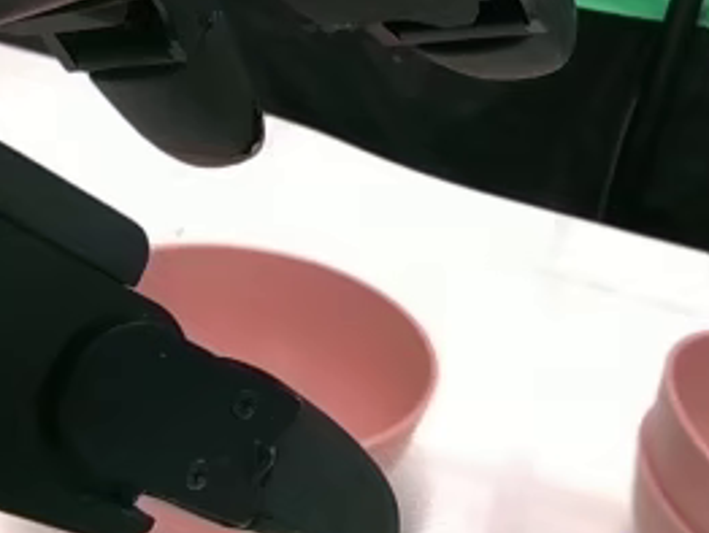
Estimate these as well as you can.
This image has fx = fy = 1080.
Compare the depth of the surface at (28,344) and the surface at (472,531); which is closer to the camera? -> the surface at (28,344)
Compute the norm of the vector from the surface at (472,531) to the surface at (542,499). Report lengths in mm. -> roughly 34 mm
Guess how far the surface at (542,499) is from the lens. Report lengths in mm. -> roughly 366 mm
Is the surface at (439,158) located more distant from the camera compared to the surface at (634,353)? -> yes
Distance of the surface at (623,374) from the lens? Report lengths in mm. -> roughly 451 mm
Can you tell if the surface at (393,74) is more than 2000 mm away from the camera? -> no
